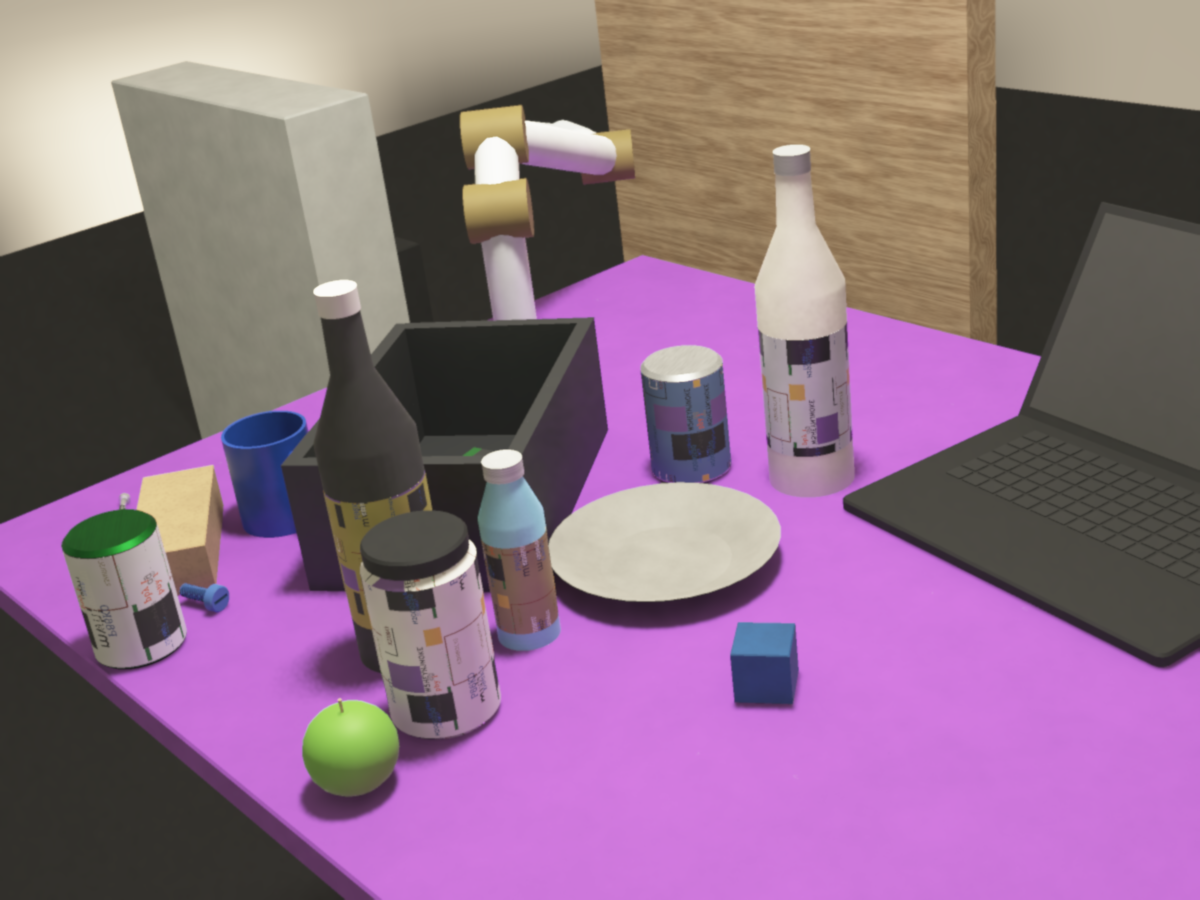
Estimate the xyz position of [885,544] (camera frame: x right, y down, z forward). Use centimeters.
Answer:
(23.4, 7.8, 127.6)

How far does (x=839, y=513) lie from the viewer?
1331 mm

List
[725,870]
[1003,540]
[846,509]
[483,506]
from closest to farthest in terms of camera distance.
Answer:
1. [725,870]
2. [483,506]
3. [1003,540]
4. [846,509]

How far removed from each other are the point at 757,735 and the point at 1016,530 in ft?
1.041

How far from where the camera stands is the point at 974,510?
1285mm

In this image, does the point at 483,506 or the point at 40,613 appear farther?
the point at 40,613

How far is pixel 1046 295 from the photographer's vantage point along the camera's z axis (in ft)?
13.624

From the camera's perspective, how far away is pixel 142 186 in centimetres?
361.6

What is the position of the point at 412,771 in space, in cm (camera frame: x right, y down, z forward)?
(-13.0, 22.3, 107.8)

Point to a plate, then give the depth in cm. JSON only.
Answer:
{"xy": [664, 541], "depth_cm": 131.4}

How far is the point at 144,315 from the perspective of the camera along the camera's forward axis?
4.850 meters

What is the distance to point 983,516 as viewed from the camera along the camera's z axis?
127.4 centimetres

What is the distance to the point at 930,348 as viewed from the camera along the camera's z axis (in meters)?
1.617

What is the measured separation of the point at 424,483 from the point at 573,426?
0.884 feet

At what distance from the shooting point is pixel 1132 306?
1.361m

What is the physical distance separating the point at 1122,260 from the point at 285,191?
2073 millimetres

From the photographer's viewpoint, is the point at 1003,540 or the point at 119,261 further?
the point at 119,261

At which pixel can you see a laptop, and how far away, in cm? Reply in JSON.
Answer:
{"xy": [1086, 455], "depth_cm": 134.5}

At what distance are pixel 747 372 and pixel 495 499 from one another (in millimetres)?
533
